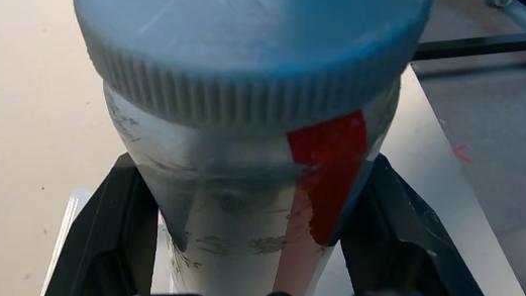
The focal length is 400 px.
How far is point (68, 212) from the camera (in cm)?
21.9
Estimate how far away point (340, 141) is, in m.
0.063
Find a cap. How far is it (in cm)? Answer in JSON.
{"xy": [250, 9], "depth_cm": 5.7}
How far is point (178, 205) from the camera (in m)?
0.080
